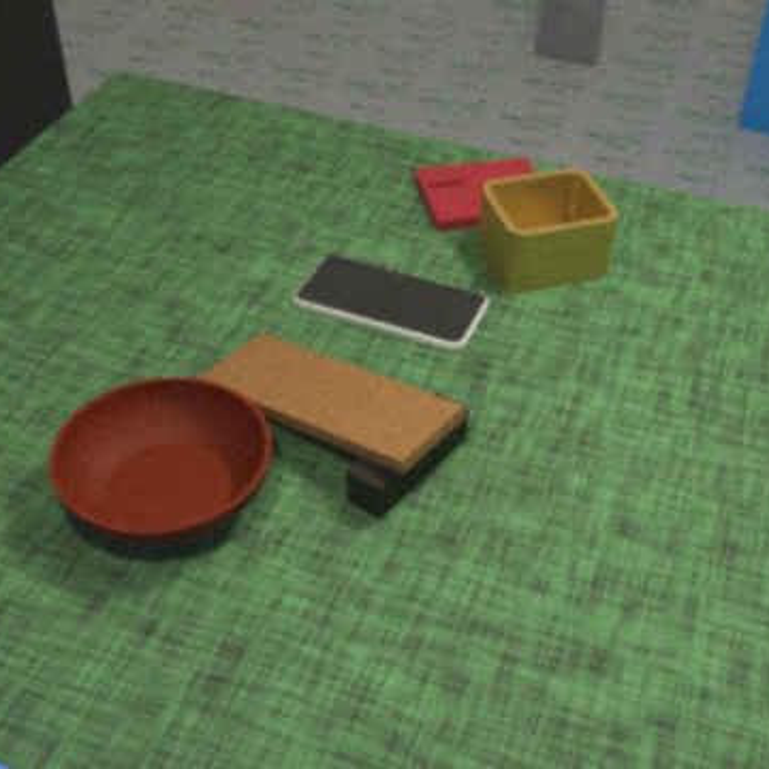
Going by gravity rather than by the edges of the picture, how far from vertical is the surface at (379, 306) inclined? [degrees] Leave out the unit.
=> 90
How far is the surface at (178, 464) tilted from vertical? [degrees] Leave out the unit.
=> 90
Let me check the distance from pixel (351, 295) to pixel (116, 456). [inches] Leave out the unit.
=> 10.1
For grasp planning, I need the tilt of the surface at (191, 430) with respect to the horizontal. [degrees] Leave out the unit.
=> 39
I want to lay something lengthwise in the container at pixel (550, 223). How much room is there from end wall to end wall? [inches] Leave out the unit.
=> 3.6
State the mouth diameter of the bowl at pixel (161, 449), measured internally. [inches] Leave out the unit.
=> 5.6
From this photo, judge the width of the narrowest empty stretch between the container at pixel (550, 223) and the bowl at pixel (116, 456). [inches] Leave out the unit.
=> 11.1
